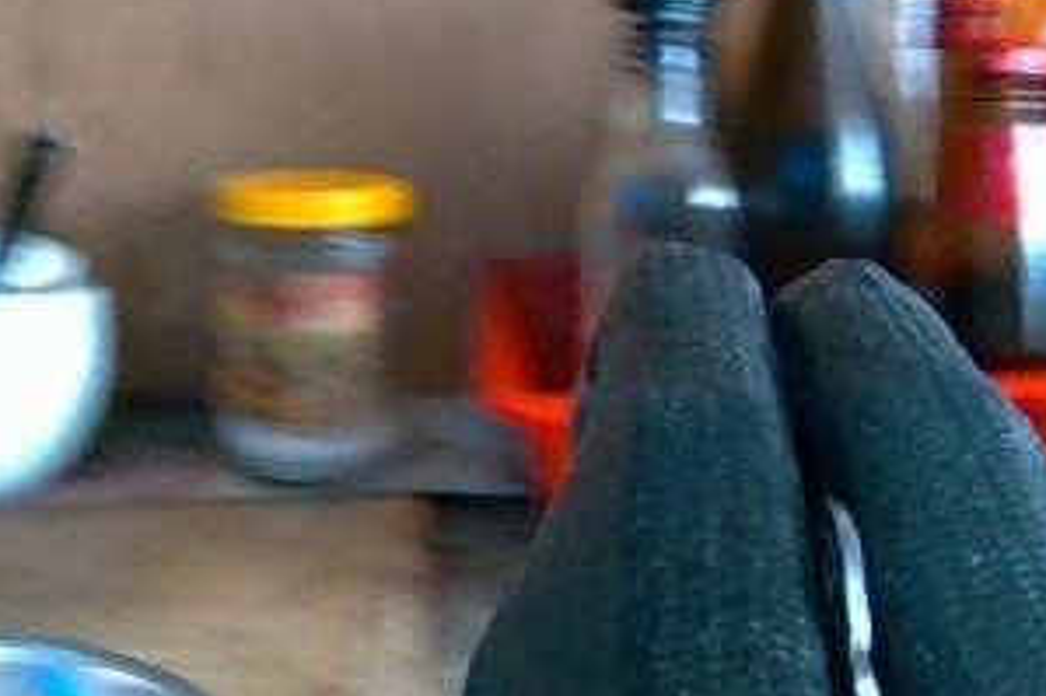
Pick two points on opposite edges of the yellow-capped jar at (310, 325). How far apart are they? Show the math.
Actual size ≈ 6.7 cm
Edges: (215, 325), (390, 325)
Size in the image = 390 - 215 = 175 px
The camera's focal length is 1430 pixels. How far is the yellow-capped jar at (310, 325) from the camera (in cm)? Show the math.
Distance = focal length × actual size / size in the image = 1430 × 6.7 / 175 = 54.7 cm
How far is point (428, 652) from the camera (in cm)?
43.0
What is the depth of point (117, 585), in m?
0.47
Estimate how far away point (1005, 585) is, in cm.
6.3
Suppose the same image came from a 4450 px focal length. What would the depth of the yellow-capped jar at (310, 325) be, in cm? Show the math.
Distance = focal length × actual size / size in the image = 4450 × 6.7 / 175 = 170.4 cm
